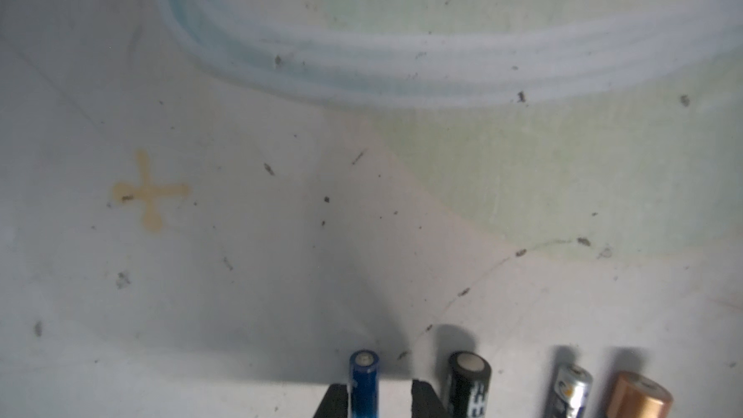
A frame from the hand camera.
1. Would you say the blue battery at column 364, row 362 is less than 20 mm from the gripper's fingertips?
Yes.
